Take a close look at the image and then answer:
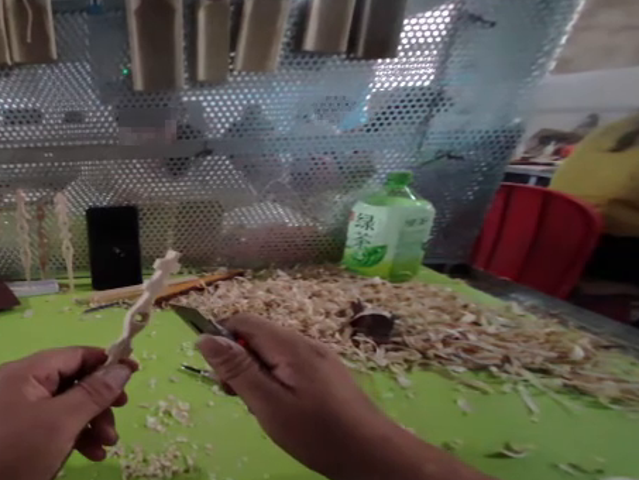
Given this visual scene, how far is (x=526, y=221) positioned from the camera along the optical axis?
5.949ft

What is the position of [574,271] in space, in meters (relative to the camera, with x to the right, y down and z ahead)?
(0.656, 0.134, 1.762)

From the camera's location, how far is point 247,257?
84.2cm

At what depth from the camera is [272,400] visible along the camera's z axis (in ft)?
0.788

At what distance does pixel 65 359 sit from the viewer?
0.216m

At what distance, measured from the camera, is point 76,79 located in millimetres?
4050

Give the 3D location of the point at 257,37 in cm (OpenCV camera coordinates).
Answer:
(-7.8, -33.9, 63.7)

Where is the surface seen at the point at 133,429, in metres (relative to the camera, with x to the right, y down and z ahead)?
(-0.138, 0.211, 0.341)

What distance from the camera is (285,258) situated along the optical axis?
86.5 cm

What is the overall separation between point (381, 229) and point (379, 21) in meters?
0.353

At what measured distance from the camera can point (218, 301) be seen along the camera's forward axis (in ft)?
2.019

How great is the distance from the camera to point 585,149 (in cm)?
202.3

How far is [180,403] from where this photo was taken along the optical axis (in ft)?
1.281

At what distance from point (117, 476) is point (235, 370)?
0.554ft

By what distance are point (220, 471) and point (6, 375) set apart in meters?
0.209

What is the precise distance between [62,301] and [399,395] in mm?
425
